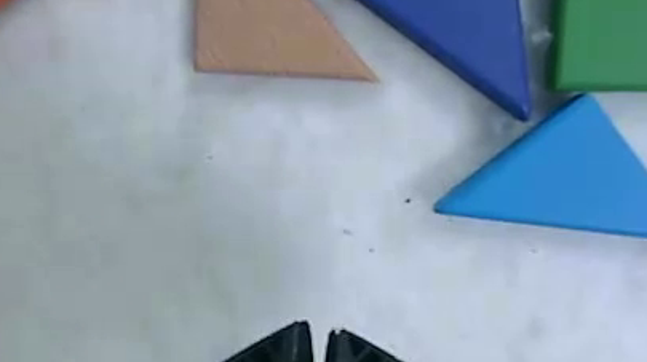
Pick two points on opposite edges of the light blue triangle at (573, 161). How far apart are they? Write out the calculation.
Physical size ≈ 2.4 cm
Opposite edges: (565, 229), (581, 96)
Apparent size = √((581 - 565)² + (229 - 96)²) = 134 px
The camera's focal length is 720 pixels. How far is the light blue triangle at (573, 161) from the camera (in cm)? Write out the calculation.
Distance from the camera = focal length × physical size / apparent size = 720 × 2.4 / 134 = 12.9 cm
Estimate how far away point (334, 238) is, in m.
0.145
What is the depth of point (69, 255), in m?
0.149
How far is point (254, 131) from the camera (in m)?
0.141
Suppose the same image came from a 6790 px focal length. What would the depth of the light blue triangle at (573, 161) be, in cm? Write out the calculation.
Distance from the camera = focal length × physical size / apparent size = 6790 × 2.4 / 134 = 121.6 cm
